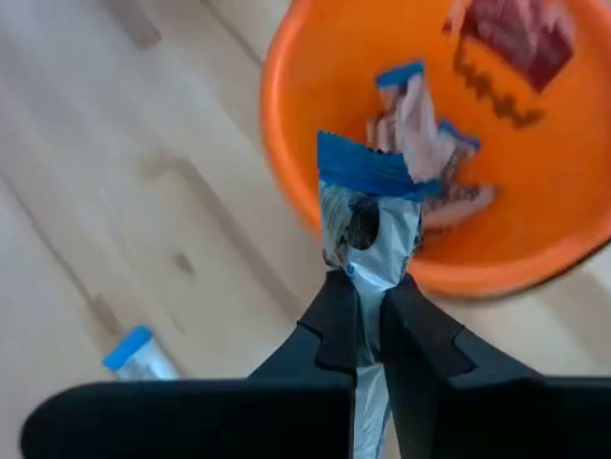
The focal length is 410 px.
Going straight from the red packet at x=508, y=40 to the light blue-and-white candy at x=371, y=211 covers eighteen centimetres.
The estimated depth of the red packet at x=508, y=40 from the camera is twenty-two centimetres.
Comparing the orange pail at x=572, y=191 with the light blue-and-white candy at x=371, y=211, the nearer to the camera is the light blue-and-white candy.
